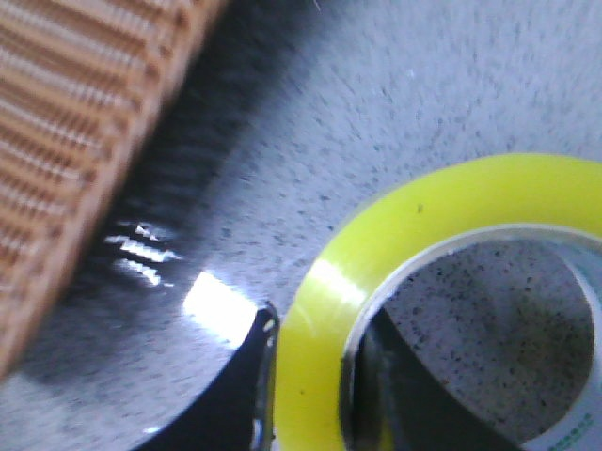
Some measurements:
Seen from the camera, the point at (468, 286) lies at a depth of 0.195 m.
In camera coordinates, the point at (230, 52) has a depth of 0.228 m.
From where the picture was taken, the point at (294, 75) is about 0.221 m away.
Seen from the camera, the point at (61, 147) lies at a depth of 0.219 m.
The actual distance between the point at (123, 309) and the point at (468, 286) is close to 0.157 m.
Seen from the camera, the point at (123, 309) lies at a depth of 0.218 m.
